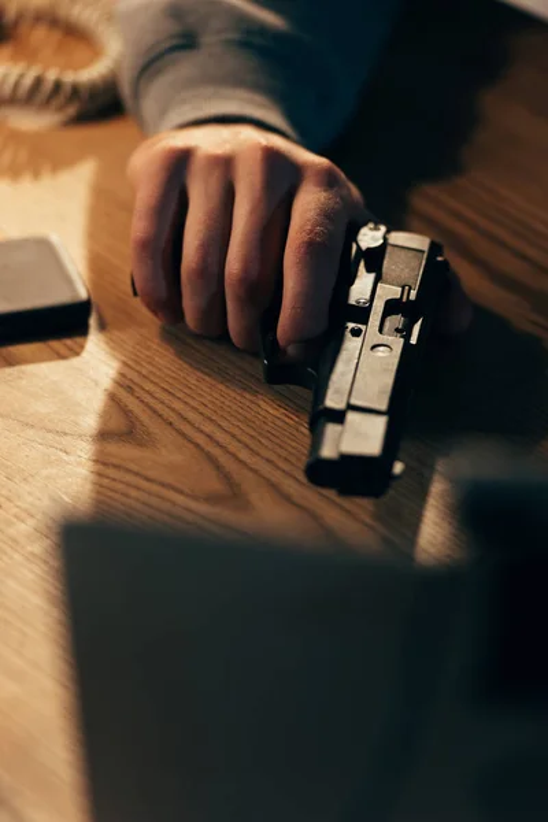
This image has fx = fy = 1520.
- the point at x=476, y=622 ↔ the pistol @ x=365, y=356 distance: 16.5 centimeters
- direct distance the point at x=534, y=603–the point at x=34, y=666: 17.9 centimeters
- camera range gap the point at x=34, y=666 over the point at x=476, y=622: 9.0 centimeters
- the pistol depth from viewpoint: 55.4 centimeters
